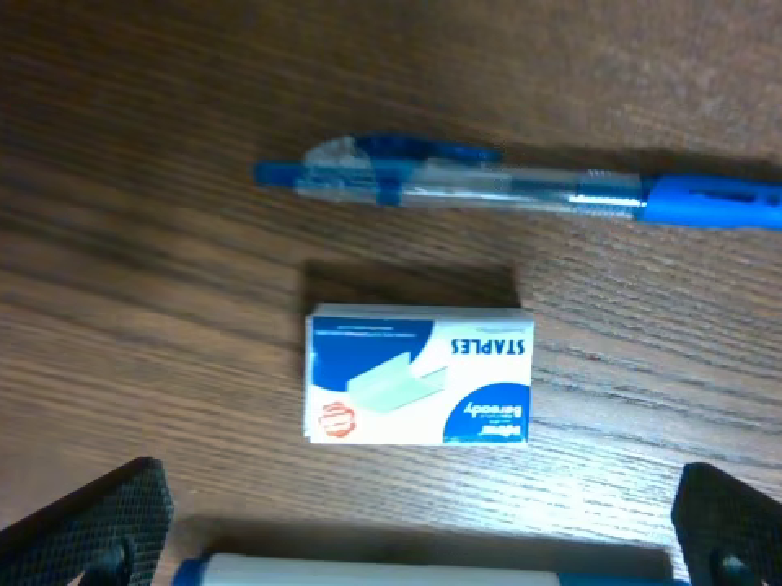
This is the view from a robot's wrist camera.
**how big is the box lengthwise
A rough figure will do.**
2 inches.

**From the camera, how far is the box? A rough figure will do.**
Roughly 5 inches from the viewpoint.

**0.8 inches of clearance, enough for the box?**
nope

